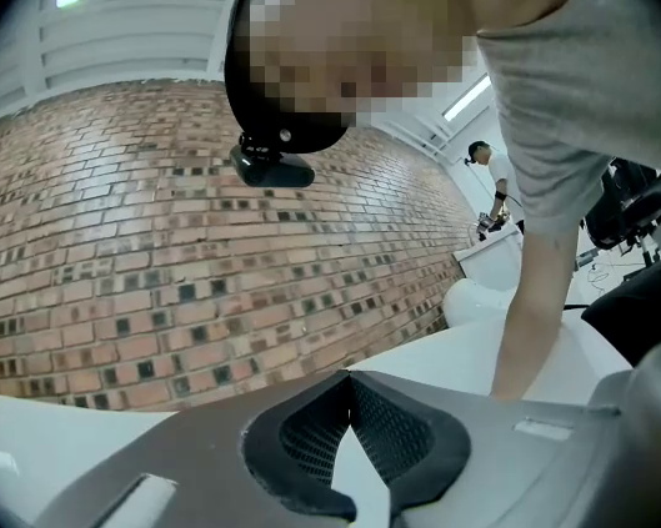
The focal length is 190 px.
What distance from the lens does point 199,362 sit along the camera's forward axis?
396mm

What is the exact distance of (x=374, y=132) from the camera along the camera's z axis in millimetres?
1703

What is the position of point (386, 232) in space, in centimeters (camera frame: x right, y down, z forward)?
(30.9, -17.4, 100.4)

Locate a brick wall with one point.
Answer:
(149, 261)

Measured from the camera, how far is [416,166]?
1.883m

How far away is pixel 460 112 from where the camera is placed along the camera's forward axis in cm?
210.9

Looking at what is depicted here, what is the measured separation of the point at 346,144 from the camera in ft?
4.134

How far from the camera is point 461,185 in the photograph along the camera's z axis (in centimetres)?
268.7

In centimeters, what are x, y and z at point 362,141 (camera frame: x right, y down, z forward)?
(26.7, -104.7, 143.4)

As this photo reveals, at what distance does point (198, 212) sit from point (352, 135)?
138.6 centimetres

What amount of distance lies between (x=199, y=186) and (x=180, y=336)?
1.689 ft

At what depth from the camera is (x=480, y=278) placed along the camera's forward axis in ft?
3.974

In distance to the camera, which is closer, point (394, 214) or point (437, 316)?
point (437, 316)

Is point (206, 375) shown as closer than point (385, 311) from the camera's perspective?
Yes

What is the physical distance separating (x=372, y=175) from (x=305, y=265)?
0.915 meters

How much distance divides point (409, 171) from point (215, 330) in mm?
1957

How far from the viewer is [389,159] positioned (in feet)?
5.024

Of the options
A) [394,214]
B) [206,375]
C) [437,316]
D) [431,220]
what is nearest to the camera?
[206,375]
